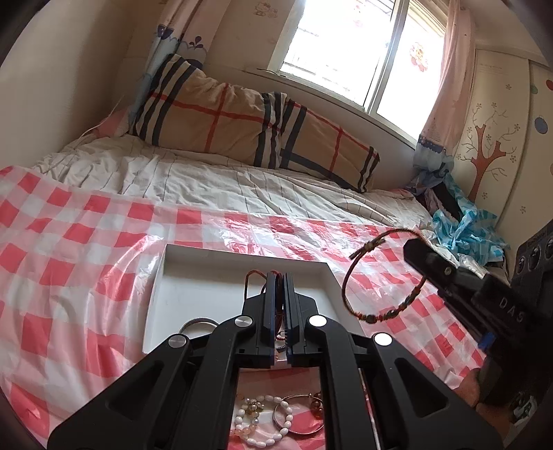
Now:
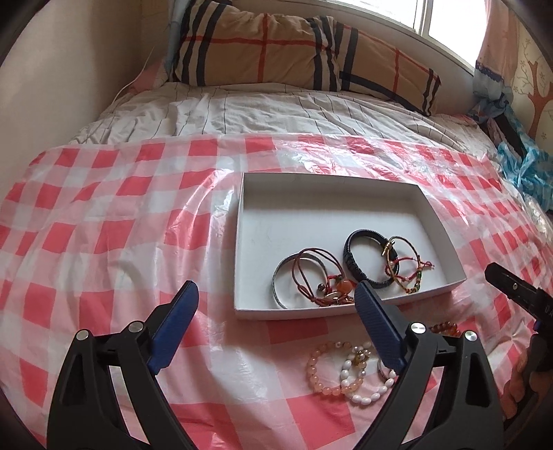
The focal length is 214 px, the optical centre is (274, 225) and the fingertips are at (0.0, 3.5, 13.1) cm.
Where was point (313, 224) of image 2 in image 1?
[220, 295]
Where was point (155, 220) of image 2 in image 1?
[91, 269]
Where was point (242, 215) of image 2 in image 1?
[159, 280]
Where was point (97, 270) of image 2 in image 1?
[40, 298]
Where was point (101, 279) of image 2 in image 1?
[43, 306]
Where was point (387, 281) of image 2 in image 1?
[280, 349]
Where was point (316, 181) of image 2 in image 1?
[228, 259]
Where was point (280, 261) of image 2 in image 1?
[186, 322]
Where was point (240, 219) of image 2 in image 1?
[157, 284]
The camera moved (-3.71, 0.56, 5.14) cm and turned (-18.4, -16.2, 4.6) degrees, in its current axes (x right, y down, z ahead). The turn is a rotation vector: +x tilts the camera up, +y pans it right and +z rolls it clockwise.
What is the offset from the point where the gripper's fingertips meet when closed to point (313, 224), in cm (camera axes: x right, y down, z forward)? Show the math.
In image 1: (220, 295)
Lens distortion: too large to triangulate
Depth by eye ≈ 27.2 cm
Right of the camera = (x − centre x) × depth / focal length = (313 − 274) × 27.2 / 214 = 5.0 cm
Down from the camera = (y − centre y) × depth / focal length = (224 − 225) × 27.2 / 214 = -0.1 cm
From the fingertips = (right, down, depth) − fingertips = (5.0, -0.1, 27.2) − (0.0, 3.5, 13.1) = (5.0, -3.6, 14.1) cm
Between the fingers? no
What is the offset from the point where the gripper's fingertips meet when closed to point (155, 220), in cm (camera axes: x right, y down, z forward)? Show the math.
In image 1: (91, 269)
Lens distortion: too large to triangulate
Depth by eye ≈ 23.9 cm
Right of the camera ≈ -15.0 cm
Down from the camera ≈ -0.7 cm
From the fingertips = (right, down, depth) − fingertips = (-15.0, -0.7, 23.9) − (0.0, 3.5, 13.1) = (-15.0, -4.2, 10.8) cm
Between the fingers? no
